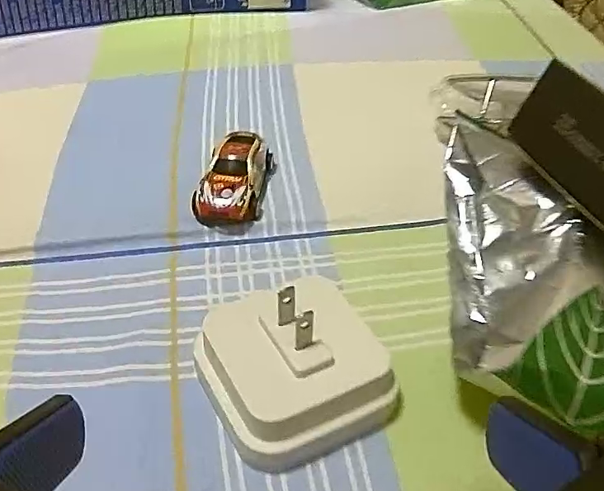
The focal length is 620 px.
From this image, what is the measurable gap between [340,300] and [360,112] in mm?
184

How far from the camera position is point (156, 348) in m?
0.246

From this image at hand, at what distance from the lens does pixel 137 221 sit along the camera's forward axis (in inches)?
11.88

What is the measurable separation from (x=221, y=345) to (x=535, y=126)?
0.535 feet

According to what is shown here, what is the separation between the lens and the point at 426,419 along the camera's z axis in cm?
22.5

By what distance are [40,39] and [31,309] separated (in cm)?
29.6

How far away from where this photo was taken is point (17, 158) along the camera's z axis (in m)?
0.339

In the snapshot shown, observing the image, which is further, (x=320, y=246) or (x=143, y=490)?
(x=320, y=246)

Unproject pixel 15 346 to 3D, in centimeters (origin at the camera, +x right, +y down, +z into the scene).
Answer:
(-12.3, 4.3, 24.1)

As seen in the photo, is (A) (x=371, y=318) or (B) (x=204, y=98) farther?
(B) (x=204, y=98)

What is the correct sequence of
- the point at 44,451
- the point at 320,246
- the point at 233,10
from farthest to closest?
1. the point at 233,10
2. the point at 320,246
3. the point at 44,451

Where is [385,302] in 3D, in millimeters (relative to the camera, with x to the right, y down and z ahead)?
(37, 25, 270)

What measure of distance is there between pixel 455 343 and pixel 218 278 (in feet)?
0.362

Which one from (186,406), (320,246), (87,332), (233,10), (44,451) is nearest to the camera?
(44,451)

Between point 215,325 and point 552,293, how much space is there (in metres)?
0.126

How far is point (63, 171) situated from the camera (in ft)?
1.085

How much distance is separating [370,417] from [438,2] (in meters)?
0.440

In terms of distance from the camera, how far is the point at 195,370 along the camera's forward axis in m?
0.239

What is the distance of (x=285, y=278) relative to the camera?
278 mm

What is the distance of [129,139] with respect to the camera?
0.354 metres

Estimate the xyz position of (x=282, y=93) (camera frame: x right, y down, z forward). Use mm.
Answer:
(-13, -100, 397)

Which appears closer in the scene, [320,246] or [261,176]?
[320,246]

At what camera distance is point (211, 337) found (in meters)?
0.217
